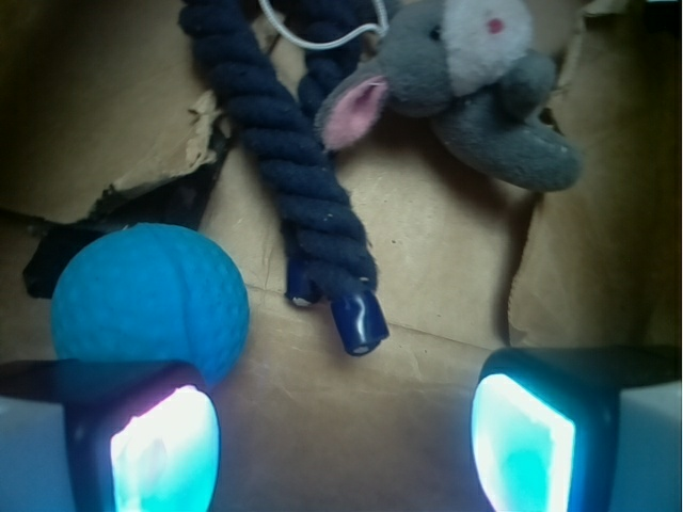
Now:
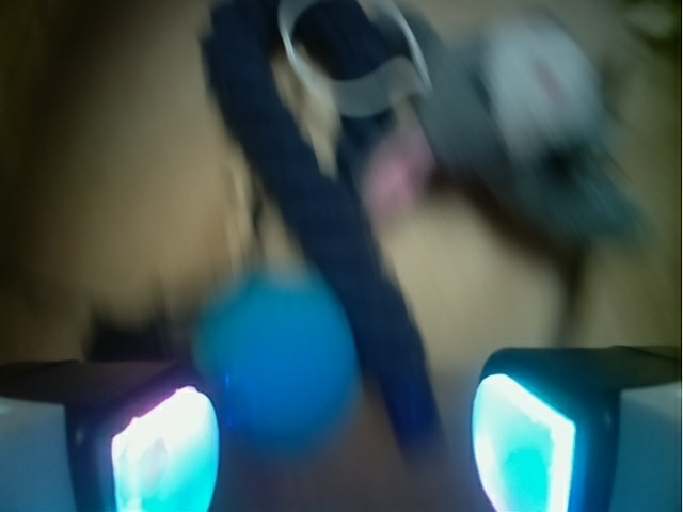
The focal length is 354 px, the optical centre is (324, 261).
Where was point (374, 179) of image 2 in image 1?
[332, 109]
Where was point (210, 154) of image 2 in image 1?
[179, 90]
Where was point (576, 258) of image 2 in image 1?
[522, 210]
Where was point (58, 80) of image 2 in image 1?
[41, 21]
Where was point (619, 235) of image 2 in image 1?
[557, 171]
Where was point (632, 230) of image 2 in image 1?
[569, 167]
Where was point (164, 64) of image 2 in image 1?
[143, 11]
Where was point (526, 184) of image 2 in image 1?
[471, 121]
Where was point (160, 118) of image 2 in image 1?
[134, 57]
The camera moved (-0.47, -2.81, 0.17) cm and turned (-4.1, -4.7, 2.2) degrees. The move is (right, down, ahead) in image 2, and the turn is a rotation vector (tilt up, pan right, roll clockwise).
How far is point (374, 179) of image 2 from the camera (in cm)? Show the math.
Same point in image 1: (332, 109)
Lens distortion: small
Without the rotation = (332, 109) rotated by (4.1, 4.7, -2.2) degrees = (355, 76)
Shift in y = 76 - 179 = -103 px
Pixels from centre = 76 - 261 = -185 px
Depth = (focal length * move down - pixels from centre * move ahead) / shift = (354 * (-2.81) - (-185) * 0.17) / (-103) = (-994.74 - (-31.45)) / (-103) = -963.29 / (-103) = 9.4 cm
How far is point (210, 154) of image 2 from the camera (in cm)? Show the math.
Same point in image 1: (179, 90)
Lens distortion: small
Without the rotation = (179, 90) rotated by (4.1, 4.7, -2.2) degrees = (200, 69)
Shift in y = 69 - 154 = -85 px
Pixels from centre = 69 - 261 = -192 px
Depth = (focal length * move down - pixels from centre * move ahead) / shift = (354 * (-2.81) - (-192) * 0.17) / (-85) = (-994.74 - (-32.64)) / (-85) = -962.1 / (-85) = 11.3 cm
